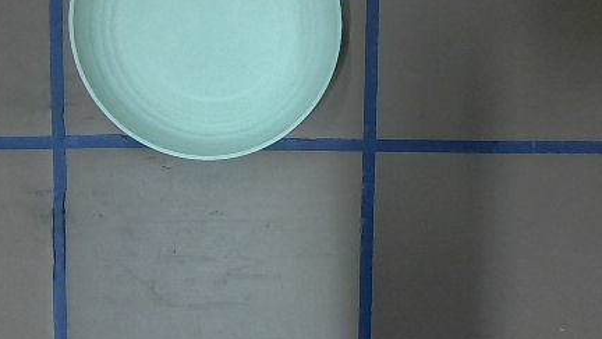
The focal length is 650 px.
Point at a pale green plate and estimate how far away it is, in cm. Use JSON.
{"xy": [206, 10], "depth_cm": 49.4}
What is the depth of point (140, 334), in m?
0.52
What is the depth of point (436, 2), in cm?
50.3
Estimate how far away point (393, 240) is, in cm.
51.6
